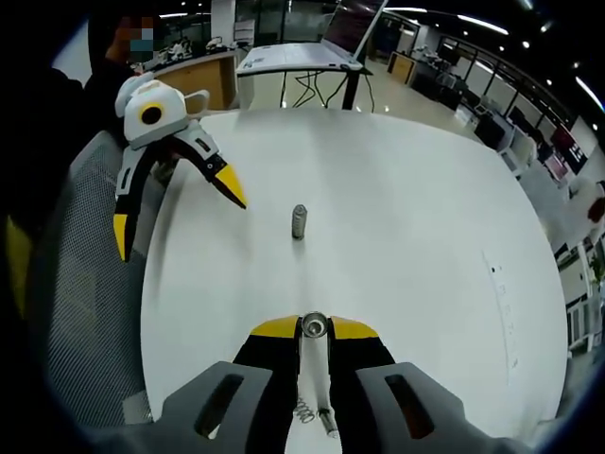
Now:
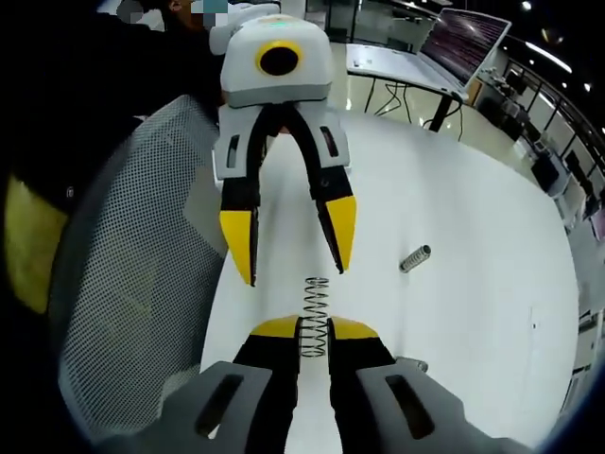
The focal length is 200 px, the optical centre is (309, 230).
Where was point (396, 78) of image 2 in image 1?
[288, 68]
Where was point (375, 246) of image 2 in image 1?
[268, 221]
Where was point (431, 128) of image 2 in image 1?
[344, 107]
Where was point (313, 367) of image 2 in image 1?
[224, 344]
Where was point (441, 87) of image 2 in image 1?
[329, 63]
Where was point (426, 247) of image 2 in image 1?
[302, 207]
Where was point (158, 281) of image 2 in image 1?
[99, 286]
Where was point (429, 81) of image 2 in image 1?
[317, 62]
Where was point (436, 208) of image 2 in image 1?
[335, 175]
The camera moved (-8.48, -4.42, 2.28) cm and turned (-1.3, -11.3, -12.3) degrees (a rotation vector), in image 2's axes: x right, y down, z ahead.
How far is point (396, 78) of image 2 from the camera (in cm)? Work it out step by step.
Match in image 1: (288, 68)
Lens distortion: too large to triangulate
Depth ≈ 26.9 cm
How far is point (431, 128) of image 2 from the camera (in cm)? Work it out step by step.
Match in image 1: (344, 107)
Lens distortion: too large to triangulate
Depth ≈ 50.6 cm
